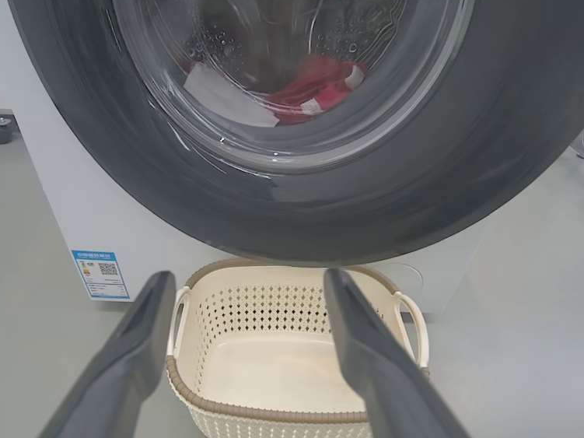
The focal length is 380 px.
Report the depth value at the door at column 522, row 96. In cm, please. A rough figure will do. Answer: Maybe 37 cm.
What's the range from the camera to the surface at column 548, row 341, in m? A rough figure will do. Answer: Looks like 0.72 m.
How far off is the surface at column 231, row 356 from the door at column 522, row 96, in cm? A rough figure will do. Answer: Looks like 46 cm.
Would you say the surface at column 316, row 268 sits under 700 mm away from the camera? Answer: Yes.
